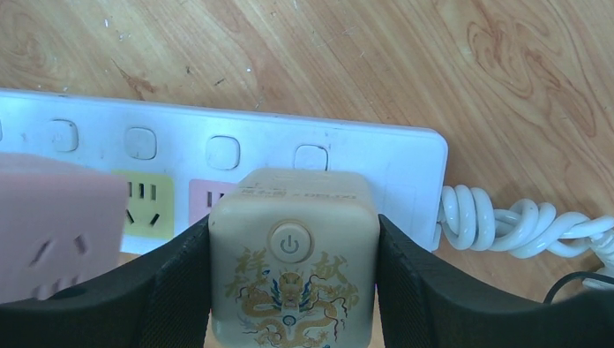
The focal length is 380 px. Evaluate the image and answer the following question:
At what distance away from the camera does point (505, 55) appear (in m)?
0.18

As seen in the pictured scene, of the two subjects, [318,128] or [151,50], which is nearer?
[318,128]

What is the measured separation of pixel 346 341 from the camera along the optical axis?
12.6 cm

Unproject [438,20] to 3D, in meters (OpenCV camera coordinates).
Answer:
(0.064, -0.075, 0.183)

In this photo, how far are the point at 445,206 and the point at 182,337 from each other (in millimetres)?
128

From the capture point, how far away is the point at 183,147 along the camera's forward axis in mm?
182

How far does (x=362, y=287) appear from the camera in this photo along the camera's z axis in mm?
122

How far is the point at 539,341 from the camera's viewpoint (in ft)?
0.14

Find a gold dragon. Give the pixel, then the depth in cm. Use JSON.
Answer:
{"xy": [292, 288], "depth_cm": 12.3}

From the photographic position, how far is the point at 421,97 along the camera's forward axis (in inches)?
7.56

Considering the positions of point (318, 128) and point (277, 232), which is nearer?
point (277, 232)

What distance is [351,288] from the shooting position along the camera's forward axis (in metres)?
0.12

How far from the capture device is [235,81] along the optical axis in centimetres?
20.3

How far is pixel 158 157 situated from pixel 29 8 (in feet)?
0.39

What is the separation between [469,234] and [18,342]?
0.17 m

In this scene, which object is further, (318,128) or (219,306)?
(318,128)

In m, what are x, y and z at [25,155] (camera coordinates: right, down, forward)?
(-0.138, -0.009, 0.186)

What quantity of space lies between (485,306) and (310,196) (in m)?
0.07
